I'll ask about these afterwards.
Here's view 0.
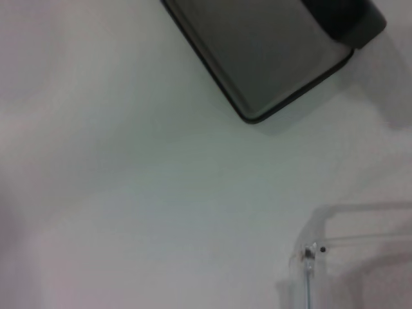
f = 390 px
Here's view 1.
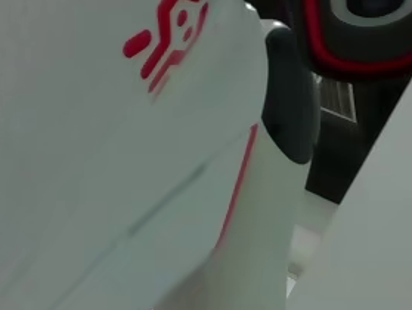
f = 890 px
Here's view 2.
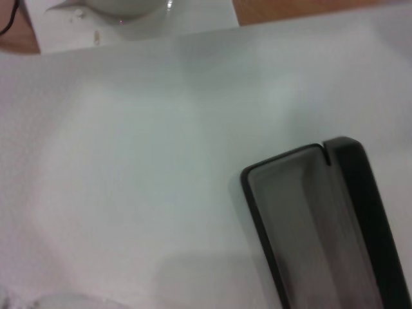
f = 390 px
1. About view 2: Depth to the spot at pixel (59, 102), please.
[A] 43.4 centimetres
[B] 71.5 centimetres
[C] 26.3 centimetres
C
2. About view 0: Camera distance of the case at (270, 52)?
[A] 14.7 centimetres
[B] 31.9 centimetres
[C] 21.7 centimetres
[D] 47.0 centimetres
C
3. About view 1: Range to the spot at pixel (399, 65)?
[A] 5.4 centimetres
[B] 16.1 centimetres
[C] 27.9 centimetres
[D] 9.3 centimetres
C
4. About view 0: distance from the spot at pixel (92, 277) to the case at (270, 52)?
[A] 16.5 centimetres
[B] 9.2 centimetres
A
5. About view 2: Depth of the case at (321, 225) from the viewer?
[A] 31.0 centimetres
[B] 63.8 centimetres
A
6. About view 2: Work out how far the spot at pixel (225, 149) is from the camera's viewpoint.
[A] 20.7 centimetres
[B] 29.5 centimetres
B
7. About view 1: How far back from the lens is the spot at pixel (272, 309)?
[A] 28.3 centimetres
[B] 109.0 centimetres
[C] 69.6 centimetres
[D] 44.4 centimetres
D
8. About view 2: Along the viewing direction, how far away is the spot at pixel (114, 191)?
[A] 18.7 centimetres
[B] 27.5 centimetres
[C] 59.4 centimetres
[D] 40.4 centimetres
B
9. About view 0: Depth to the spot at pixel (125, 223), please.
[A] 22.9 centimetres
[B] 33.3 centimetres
A
